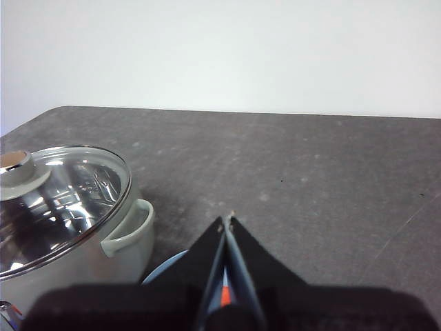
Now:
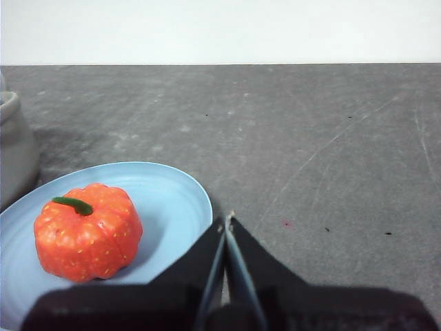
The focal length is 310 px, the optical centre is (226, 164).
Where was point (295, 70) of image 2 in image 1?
[365, 125]
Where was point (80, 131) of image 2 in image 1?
[175, 193]
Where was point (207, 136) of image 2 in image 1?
[284, 208]
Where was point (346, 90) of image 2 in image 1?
[418, 157]
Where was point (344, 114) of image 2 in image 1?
[417, 191]
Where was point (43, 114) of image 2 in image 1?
[141, 170]
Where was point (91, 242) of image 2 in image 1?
out of view
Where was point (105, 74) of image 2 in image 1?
[185, 122]
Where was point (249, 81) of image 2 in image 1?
[318, 138]
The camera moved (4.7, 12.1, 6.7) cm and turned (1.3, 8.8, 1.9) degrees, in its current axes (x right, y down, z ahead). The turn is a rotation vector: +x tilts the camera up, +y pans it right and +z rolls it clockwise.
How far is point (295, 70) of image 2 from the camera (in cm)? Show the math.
Match in image 1: (365, 125)
Lens distortion: small
Without the rotation = (365, 125) rotated by (-1.3, -8.8, -1.9) degrees = (310, 130)
Disparity in y = 130 - 70 = 60 px
Pixels from centre = 130 - 164 = -34 px
Depth = (focal length * move down - pixels from centre * move ahead) / disparity = (310 * 12.1 - (-34) * 6.7) / 60 = (3751 - (-227.8)) / 60 = 3978.8 / 60 = 66.3 cm
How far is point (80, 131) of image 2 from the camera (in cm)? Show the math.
Match in image 1: (175, 193)
Lens distortion: small
Without the rotation = (175, 193) rotated by (-1.3, -8.8, -1.9) degrees = (125, 204)
Disparity in y = 204 - 131 = 73 px
Pixels from centre = 204 - 164 = 40 px
Depth = (focal length * move down - pixels from centre * move ahead) / disparity = (310 * 12.1 - 40 * 6.7) / 73 = (3751 - 268) / 73 = 3483 / 73 = 47.7 cm
